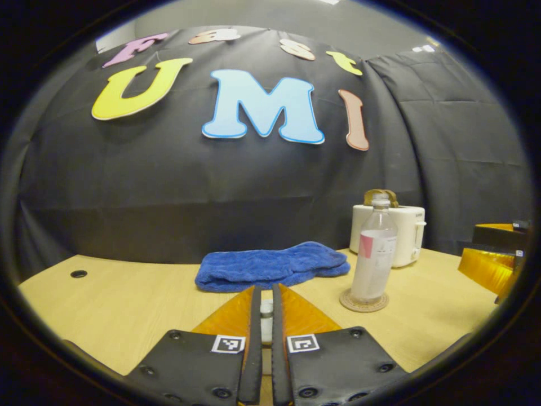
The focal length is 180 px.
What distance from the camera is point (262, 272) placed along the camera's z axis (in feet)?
1.124

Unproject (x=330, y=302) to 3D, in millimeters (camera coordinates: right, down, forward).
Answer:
(108, 199, 261)

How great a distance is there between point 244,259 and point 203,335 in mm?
378

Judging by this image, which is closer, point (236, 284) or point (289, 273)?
point (236, 284)

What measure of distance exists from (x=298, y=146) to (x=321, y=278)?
0.422 meters

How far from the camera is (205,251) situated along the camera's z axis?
455 millimetres

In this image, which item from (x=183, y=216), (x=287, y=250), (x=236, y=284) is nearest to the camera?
(x=236, y=284)

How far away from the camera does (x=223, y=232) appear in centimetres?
46.8

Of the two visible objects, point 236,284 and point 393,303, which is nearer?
point 393,303

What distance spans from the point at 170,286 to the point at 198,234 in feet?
0.603

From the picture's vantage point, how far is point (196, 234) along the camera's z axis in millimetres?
447

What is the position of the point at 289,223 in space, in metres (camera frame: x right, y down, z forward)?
(0.055, 0.066, 0.520)

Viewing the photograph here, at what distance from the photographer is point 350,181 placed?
577mm

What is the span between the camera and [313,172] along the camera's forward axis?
53.8cm

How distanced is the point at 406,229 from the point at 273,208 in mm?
364

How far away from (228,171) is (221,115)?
0.199 metres

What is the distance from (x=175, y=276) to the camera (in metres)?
0.350

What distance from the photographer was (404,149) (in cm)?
64.5

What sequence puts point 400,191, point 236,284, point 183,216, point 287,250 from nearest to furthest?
point 236,284, point 183,216, point 287,250, point 400,191

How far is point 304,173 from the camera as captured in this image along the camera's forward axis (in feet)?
1.740

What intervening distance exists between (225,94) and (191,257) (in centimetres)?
56.8

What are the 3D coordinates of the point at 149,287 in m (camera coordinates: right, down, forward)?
(-0.253, 0.200, 0.276)

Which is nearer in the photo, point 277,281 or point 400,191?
point 277,281
